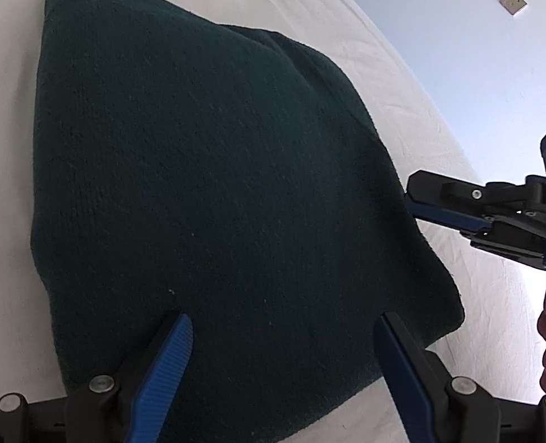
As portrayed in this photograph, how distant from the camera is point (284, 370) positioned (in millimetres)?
137

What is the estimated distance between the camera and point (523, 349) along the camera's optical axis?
32.8 centimetres

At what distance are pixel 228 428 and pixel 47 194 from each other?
4.25 inches

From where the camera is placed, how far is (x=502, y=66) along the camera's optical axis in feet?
3.245

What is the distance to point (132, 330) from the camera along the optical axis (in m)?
0.100

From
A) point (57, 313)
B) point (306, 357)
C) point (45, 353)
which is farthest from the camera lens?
point (306, 357)

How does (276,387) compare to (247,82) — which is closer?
(276,387)

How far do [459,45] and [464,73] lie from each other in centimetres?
12.3

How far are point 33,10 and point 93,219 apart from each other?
0.220 m

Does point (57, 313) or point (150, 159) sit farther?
point (150, 159)

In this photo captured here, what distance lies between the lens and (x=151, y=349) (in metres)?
0.090

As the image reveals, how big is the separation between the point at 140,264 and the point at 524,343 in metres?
0.453

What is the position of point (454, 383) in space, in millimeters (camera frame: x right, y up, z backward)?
(45, -41, -71)

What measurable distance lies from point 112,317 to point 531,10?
1.489 m

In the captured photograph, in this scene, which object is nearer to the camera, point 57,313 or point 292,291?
point 57,313

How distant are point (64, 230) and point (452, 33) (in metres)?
1.485

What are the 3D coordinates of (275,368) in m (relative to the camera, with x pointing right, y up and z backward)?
(0.001, -0.061, -0.135)

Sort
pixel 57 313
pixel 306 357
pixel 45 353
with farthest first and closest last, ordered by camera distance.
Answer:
pixel 306 357, pixel 45 353, pixel 57 313

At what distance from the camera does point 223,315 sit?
12.9 centimetres

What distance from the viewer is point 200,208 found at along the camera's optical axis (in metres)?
0.134

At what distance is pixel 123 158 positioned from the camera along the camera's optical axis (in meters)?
0.117

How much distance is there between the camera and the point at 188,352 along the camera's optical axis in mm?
111

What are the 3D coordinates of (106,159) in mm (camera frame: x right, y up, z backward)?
(-60, 22, -112)
